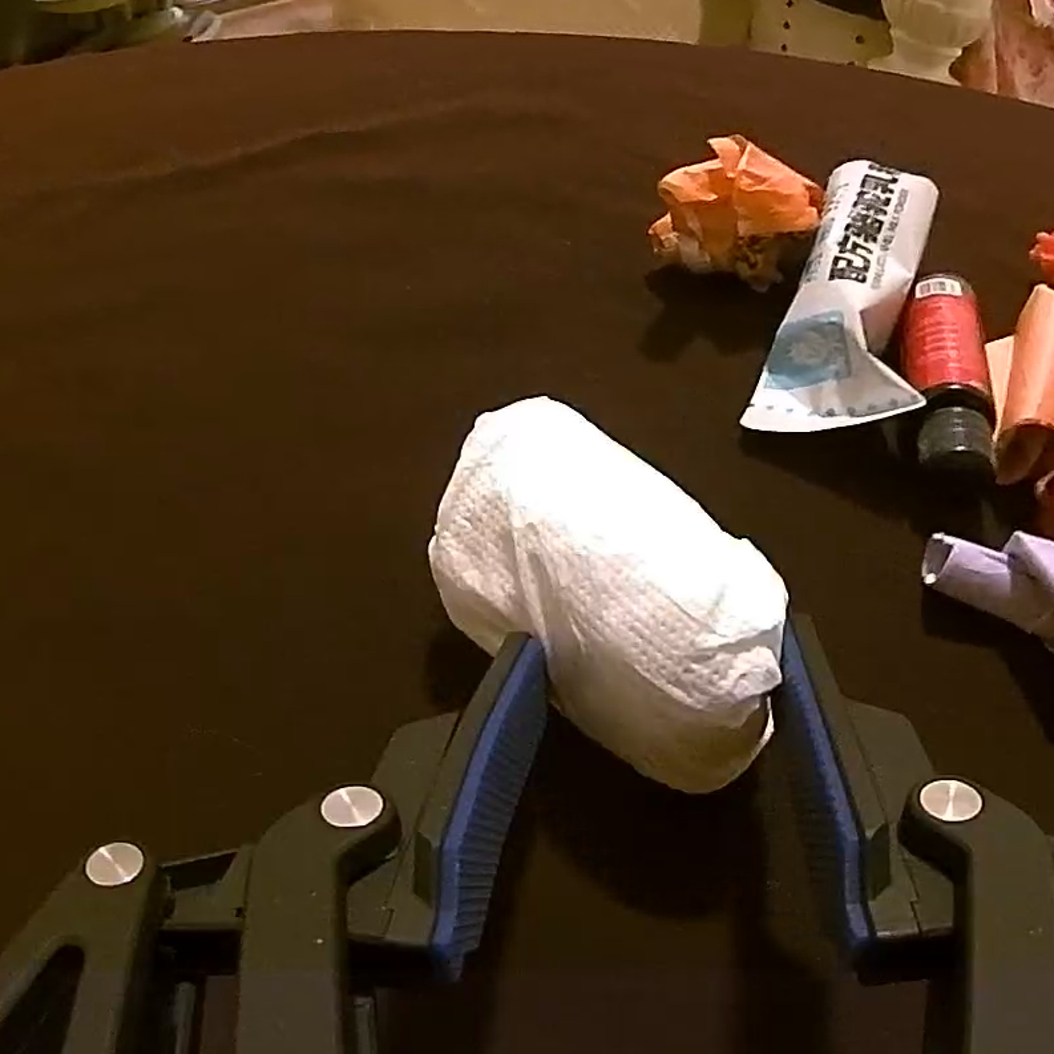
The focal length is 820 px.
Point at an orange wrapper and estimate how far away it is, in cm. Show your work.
Position in the image: (737, 213)
Edges: (720, 272), (753, 144)
Apparent size = sqrt((753 - 720)**2 + (272 - 144)**2) = 132 px
True size ~ 3.7 cm
Depth = focal length * true size / apparent size = 820 * 3.7 / 132 = 23.0 cm
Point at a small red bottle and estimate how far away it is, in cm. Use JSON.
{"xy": [944, 332], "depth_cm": 19.9}
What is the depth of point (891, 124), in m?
0.342
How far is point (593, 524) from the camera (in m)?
0.120
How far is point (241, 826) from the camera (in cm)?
11.8
